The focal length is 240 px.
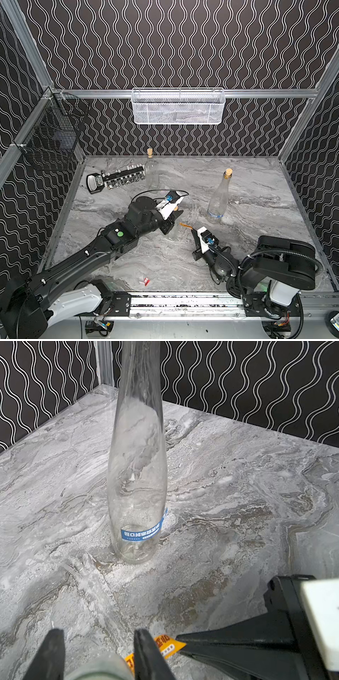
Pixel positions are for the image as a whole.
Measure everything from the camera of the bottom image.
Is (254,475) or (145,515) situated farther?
(254,475)

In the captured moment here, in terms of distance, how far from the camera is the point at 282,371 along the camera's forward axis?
1.959 ft

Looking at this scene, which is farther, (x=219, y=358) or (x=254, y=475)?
(x=219, y=358)

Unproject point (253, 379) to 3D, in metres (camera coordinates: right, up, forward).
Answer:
(0.182, 0.285, 0.629)

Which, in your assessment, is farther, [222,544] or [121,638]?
[222,544]

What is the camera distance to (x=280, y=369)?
596 millimetres

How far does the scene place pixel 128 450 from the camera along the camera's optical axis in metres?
0.234

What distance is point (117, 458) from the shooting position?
9.46 inches

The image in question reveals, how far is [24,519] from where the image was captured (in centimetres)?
38.9

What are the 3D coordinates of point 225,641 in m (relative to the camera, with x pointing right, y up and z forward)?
(0.038, -0.090, 0.194)

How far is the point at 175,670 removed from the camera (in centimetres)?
29.5

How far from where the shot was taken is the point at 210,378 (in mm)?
667

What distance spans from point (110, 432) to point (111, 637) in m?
0.447

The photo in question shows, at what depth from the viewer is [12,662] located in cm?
25.8

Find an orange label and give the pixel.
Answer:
(166,645)

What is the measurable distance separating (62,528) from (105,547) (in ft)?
0.290

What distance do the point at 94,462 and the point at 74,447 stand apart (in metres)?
0.076

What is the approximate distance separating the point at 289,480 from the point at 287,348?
0.259 metres
